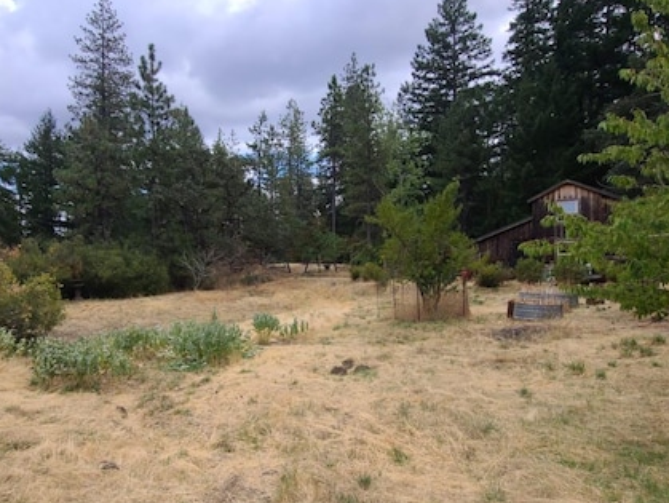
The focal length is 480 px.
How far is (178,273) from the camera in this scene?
71.5 feet

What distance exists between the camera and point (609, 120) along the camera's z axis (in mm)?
3755

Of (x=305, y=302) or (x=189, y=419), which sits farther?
(x=305, y=302)

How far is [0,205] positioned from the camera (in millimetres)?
26857

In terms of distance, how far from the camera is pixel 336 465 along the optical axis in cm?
331

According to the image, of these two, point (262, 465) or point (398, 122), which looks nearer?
point (262, 465)

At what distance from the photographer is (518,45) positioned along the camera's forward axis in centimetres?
3202

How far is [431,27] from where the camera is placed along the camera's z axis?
34779 millimetres

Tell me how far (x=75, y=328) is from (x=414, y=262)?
7.84 metres

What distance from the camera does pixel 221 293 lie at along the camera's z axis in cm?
1891

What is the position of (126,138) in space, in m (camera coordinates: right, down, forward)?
(-10.32, -5.58, 23.20)

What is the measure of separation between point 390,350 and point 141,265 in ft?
48.9

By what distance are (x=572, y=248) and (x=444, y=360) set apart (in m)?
3.20

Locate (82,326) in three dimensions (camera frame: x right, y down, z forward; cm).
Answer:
(-605, 180, 1093)

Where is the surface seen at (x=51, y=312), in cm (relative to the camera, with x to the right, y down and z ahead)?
(-505, 109, 811)

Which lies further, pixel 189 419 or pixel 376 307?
pixel 376 307

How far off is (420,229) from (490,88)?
25993 mm

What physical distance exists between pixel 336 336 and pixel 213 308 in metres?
7.29

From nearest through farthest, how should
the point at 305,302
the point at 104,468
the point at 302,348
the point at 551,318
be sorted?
1. the point at 104,468
2. the point at 302,348
3. the point at 551,318
4. the point at 305,302

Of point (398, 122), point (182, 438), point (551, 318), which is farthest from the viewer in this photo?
point (398, 122)

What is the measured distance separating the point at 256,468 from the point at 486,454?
169 cm

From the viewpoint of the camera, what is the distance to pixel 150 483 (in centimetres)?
299

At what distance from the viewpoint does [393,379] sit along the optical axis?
5.59 m
